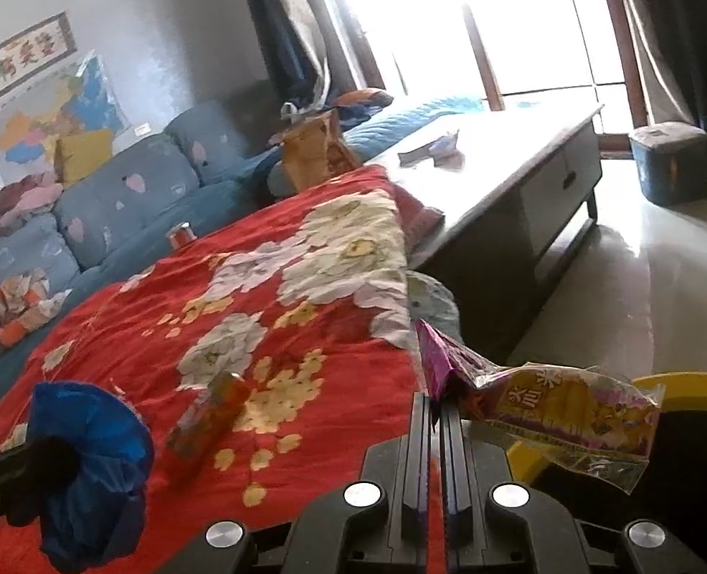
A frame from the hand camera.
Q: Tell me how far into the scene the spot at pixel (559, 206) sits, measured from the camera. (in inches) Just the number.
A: 43.6
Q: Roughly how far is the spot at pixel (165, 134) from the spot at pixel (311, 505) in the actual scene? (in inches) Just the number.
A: 124.5
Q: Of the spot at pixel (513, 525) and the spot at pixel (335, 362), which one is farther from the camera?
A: spot at pixel (335, 362)
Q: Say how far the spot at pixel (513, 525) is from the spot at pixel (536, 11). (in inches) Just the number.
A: 94.2
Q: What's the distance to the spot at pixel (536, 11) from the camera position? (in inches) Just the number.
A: 69.7
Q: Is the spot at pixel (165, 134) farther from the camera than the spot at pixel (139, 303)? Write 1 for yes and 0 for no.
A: 1
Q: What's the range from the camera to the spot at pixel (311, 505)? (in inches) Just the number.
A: 3.0
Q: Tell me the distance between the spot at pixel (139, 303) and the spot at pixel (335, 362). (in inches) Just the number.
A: 20.2
